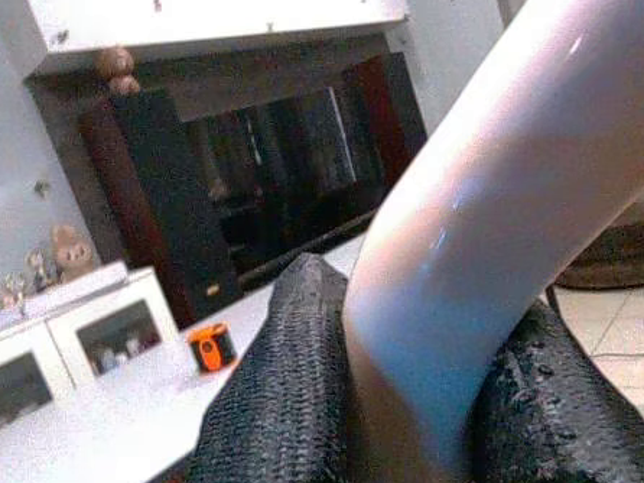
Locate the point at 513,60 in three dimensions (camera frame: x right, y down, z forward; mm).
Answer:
(22, -20, 65)

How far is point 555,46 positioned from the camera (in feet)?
0.20

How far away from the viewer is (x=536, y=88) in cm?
6.2

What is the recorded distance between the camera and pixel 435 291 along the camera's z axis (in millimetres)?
67

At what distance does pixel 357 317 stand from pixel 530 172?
0.088 ft

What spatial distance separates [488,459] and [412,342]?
16mm

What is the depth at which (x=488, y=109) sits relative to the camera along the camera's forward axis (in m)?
0.07

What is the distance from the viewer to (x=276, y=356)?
66 millimetres

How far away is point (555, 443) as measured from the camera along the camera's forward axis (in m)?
0.06

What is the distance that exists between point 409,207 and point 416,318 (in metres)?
0.01

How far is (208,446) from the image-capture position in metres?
0.06

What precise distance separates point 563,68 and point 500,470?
0.04 metres

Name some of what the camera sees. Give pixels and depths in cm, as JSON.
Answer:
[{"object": "dustpan handle", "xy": [534, 178], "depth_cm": 6.3}]

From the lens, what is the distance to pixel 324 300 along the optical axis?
7.9 centimetres

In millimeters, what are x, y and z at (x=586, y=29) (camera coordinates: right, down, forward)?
(28, -22, 60)
